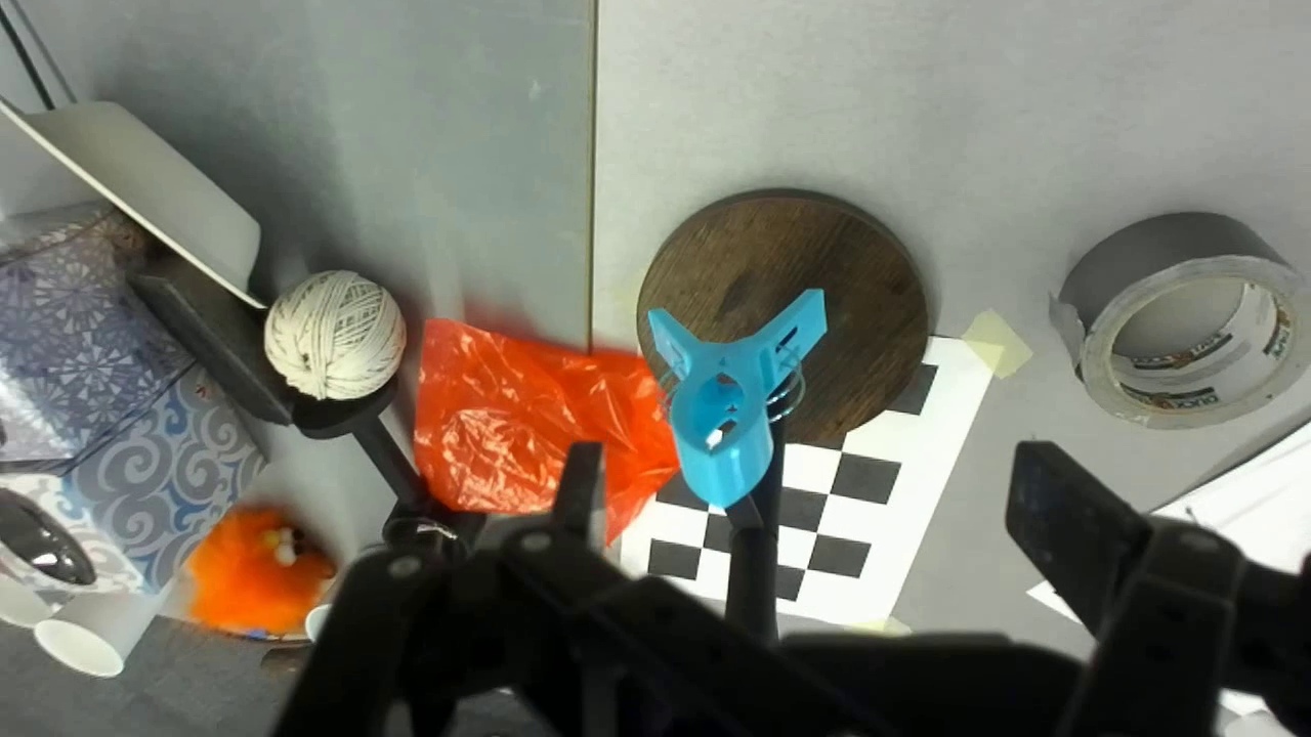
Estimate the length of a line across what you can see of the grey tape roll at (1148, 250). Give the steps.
True size ~ 10.7 cm
Edges: (1143, 221), (1231, 416)
Apparent size = sqrt((1231 - 1143)**2 + (416 - 221)**2) = 214 px
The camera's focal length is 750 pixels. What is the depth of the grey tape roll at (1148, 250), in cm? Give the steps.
Distance = focal length * true size / apparent size = 750 * 10.7 / 214 = 37.5 cm
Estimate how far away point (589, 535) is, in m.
0.13
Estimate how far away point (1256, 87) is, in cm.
33.5
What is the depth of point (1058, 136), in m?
0.36
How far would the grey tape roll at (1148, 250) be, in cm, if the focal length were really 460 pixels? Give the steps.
Distance = focal length * true size / apparent size = 460 * 10.7 / 214 = 23.0 cm
